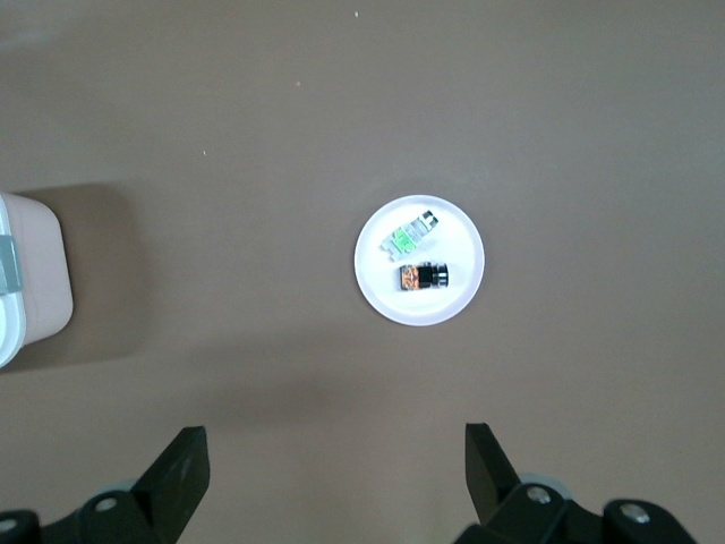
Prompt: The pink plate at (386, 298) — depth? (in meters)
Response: 0.64 m

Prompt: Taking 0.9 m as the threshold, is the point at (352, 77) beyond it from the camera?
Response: no

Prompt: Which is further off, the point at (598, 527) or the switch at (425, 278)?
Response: the switch at (425, 278)

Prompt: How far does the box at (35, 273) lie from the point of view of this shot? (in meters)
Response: 0.54 m

